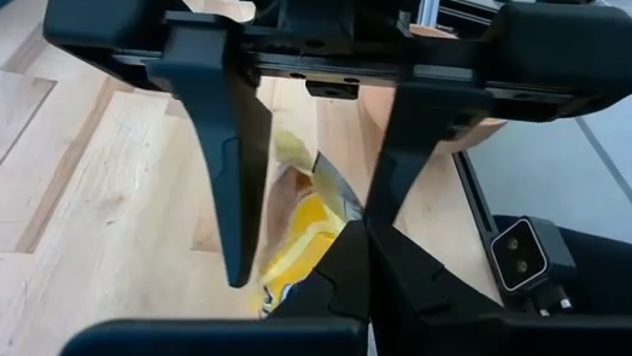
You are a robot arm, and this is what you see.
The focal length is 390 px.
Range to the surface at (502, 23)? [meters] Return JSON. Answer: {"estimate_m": 0.109}
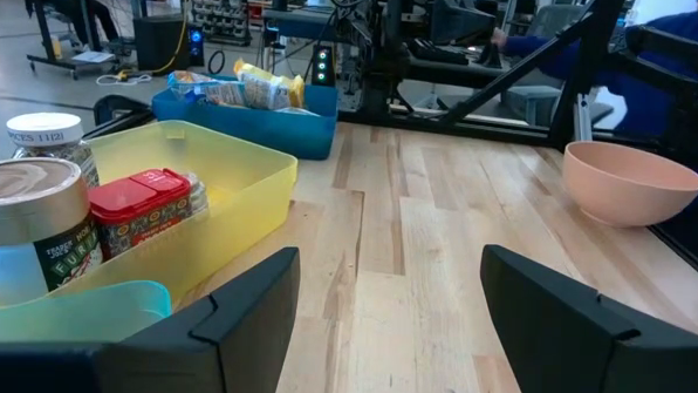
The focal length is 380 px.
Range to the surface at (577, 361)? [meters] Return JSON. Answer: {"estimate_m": 0.066}
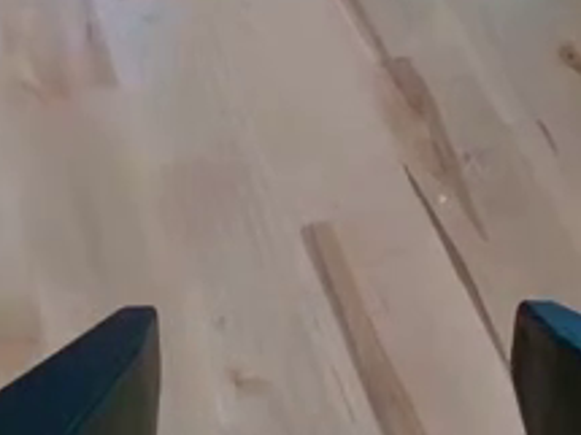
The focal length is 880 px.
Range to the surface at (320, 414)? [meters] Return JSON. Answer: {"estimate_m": 0.261}
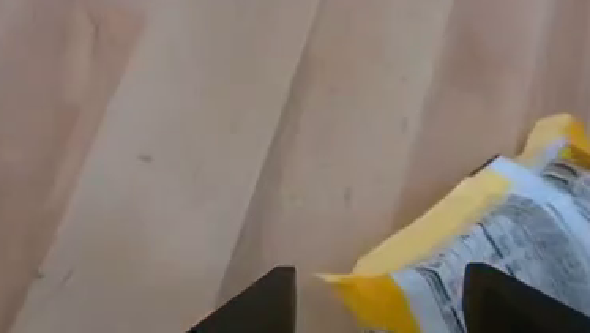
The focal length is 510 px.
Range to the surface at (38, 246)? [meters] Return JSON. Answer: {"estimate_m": 0.127}
